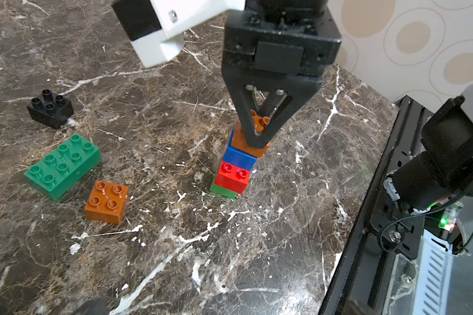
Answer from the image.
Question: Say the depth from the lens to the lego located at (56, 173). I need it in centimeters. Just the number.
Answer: 24.5

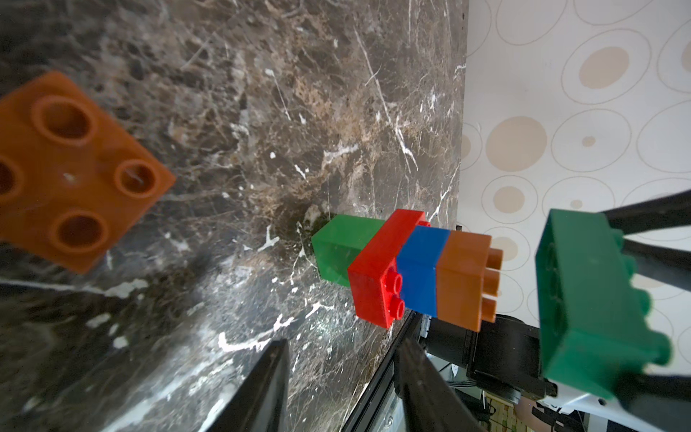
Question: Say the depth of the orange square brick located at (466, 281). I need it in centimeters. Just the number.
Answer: 10.8

